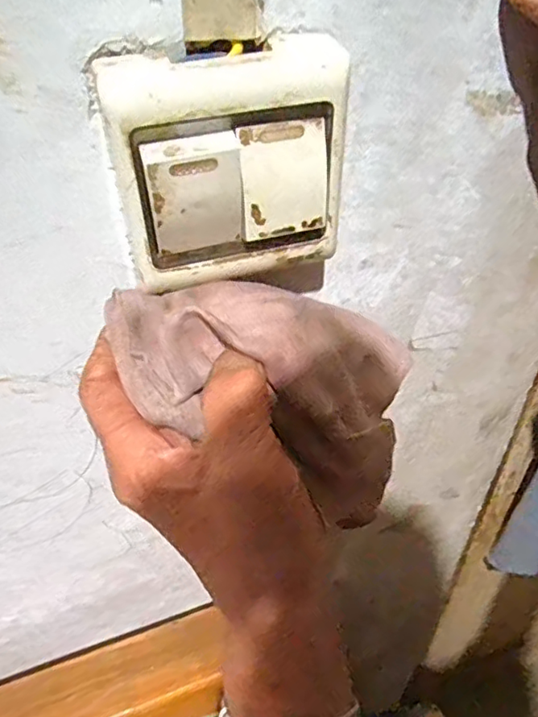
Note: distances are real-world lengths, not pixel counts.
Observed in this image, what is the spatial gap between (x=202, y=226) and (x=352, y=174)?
80mm

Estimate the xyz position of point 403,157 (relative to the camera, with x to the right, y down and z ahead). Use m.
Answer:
(0.060, -0.090, 0.259)

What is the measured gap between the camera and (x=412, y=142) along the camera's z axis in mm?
255

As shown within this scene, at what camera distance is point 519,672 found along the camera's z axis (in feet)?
3.519

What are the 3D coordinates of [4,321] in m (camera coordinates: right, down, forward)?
(-0.116, -0.016, 0.253)

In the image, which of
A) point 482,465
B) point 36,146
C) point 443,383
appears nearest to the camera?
point 36,146

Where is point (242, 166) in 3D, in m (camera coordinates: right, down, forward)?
(-0.009, -0.069, 0.206)

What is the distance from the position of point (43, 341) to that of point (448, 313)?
0.732 ft

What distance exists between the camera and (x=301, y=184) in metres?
0.218

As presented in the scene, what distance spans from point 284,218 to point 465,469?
0.323 metres

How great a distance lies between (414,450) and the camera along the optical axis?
1.401ft

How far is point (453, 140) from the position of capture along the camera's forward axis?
26.2 centimetres

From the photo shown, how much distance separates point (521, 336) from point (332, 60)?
24.6cm

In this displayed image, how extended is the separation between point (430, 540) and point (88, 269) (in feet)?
1.349

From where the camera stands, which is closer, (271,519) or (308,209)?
(271,519)

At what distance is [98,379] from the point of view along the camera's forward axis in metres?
0.228

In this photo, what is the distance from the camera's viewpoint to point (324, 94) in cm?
20.0

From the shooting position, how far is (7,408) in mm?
282

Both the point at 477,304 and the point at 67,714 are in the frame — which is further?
the point at 67,714

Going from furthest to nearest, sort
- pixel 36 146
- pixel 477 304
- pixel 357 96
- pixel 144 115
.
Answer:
pixel 477 304 > pixel 357 96 > pixel 36 146 > pixel 144 115

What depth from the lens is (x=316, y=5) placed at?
0.677ft

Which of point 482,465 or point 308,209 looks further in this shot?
point 482,465

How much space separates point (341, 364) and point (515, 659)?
3.629ft
